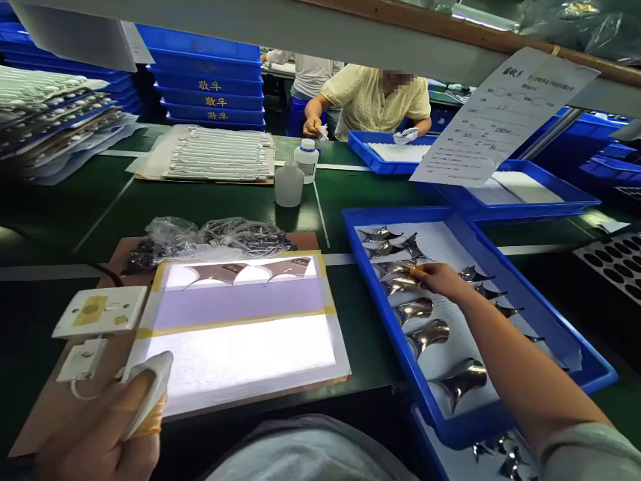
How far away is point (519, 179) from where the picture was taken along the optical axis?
33.40 inches

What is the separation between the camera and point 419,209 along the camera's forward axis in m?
0.664

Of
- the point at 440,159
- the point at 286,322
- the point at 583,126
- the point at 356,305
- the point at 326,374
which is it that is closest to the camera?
the point at 440,159

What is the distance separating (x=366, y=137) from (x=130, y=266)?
1059 millimetres

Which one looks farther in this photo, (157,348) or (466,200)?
(466,200)

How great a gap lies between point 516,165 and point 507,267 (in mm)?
797

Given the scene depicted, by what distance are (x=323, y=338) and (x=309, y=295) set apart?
9.9cm

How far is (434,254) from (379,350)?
1.101 ft

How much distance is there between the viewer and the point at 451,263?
23.34 inches

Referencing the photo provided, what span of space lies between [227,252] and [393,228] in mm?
414

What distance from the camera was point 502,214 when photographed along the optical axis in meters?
0.690

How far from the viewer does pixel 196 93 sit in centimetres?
91.5

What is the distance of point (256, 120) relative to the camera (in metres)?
1.024

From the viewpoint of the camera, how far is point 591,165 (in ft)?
3.356

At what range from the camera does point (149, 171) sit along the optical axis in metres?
0.730

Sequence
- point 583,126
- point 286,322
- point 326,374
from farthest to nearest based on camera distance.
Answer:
point 583,126 → point 286,322 → point 326,374

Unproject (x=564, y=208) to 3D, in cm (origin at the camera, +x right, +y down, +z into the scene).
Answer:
(85.1, -14.7, 74.4)

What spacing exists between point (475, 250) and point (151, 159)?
1010 mm

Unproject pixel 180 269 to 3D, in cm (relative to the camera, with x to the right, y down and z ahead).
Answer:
(-25.4, 6.9, 47.1)

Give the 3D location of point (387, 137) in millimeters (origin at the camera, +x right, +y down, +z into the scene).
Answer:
(332, -673, 1119)

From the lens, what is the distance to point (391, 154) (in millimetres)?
1059

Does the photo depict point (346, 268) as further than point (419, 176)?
Yes

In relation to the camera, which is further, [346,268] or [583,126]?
[583,126]
